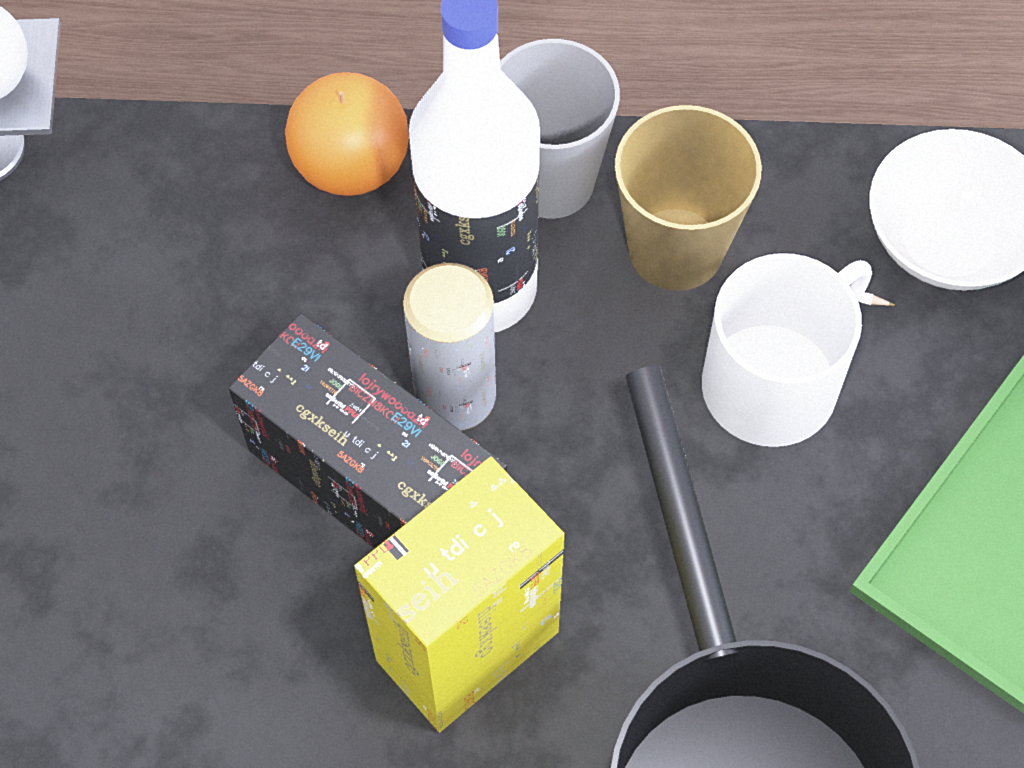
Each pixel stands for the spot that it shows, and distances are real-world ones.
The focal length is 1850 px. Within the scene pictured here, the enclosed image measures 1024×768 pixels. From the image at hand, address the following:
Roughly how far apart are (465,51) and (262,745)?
43.1 cm

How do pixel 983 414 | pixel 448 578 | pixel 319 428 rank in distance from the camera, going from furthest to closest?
pixel 983 414 > pixel 319 428 > pixel 448 578

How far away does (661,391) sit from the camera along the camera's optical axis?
1.08 m

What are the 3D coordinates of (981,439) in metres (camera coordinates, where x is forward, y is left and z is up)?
(1.192, -0.302, -0.036)

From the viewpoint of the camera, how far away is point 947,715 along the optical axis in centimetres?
111.7

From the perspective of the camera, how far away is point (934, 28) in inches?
92.93

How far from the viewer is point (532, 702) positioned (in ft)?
3.68

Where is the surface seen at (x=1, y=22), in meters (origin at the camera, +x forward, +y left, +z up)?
(1.163, 0.320, 0.227)

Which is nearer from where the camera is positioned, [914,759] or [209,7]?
[914,759]

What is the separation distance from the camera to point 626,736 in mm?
1030

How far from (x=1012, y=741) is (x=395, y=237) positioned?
0.52 metres

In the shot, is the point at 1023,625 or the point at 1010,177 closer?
the point at 1023,625

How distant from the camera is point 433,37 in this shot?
7.736 ft

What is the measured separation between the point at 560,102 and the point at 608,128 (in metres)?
0.08

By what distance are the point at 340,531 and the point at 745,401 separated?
267 millimetres

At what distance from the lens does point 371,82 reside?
123.7 centimetres

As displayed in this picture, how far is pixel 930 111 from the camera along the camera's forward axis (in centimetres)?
230.6
